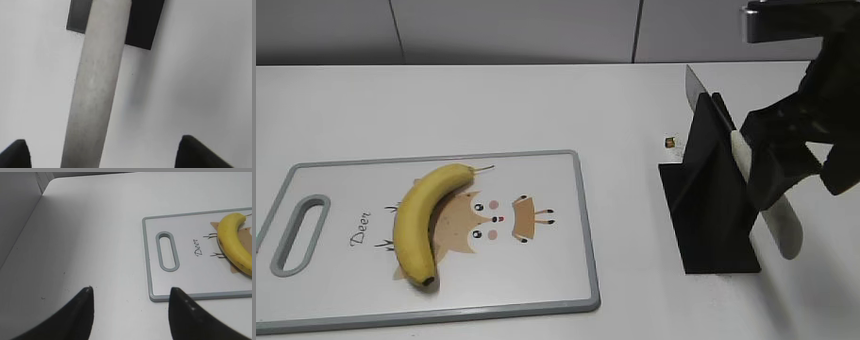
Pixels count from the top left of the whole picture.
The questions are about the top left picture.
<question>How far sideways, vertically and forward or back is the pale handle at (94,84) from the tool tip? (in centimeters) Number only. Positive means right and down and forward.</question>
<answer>(-0.4, -2.9, 1.7)</answer>
